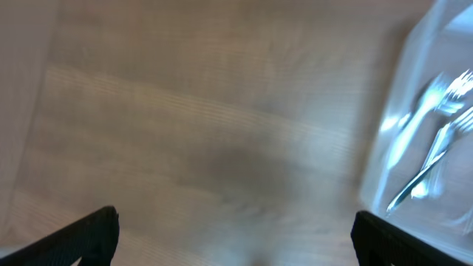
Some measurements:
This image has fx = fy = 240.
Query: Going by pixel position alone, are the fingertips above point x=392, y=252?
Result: yes
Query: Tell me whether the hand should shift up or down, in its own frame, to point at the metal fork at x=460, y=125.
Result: down
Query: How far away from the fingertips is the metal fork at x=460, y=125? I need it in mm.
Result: 442 millimeters
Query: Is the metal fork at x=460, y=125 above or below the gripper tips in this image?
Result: above
